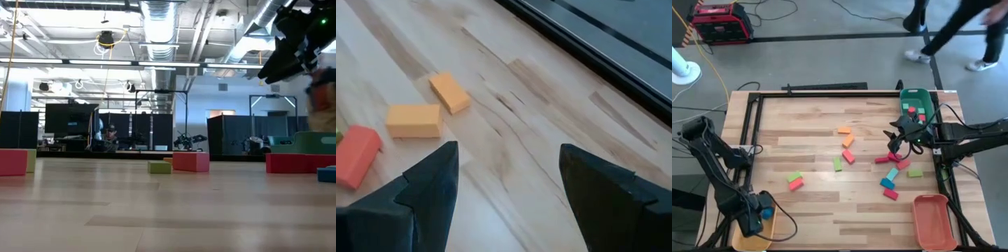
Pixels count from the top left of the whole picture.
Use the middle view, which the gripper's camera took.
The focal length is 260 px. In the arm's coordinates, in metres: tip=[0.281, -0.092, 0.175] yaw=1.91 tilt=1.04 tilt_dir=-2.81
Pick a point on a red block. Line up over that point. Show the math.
Red block: at (353, 155)
Where the gripper would land: (497, 247)
Error right in the picture ≈ -0.150 m
Error up in the picture ≈ 0.079 m
Picture right, in the arm's axes = (cos(yaw), sin(yaw)) = (cos(1.91), sin(1.91)) = (-0.333, 0.943)
Picture up, in the arm's axes = (-sin(yaw), cos(yaw)) = (-0.943, -0.333)
Move = error right × picture right + error up × picture up = -0.150 × (-0.333, 0.943) + 0.079 × (-0.943, -0.333) = (-0.025, -0.168) m
Goal = tip + move = (0.281, -0.092) + (-0.025, -0.168) = (0.256, -0.260) m
Distance to move = √((-0.025)² + (-0.168)²) = 0.170 m
Lined up to begin with (within 0.02 m)? 0.170 ≥ 0.02, so no
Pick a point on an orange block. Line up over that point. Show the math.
Orange block: at (413, 120)
Where the gripper would land: (497, 247)
Error right in the picture ≈ -0.095 m
Error up in the picture ≈ 0.124 m
Picture right, in the arm's axes = (cos(yaw), sin(yaw)) = (cos(1.91), sin(1.91)) = (-0.333, 0.943)
Picture up, in the arm's axes = (-sin(yaw), cos(yaw)) = (-0.943, -0.333)
Move = error right × picture right + error up × picture up = -0.095 × (-0.333, 0.943) + 0.124 × (-0.943, -0.333) = (-0.085, -0.131) m
Goal = tip + move = (0.281, -0.092) + (-0.085, -0.131) = (0.196, -0.223) m
Distance to move = √((-0.085)² + (-0.131)²) = 0.156 m
Lined up to begin with (within 0.02 m)? 0.156 ≥ 0.02, so no
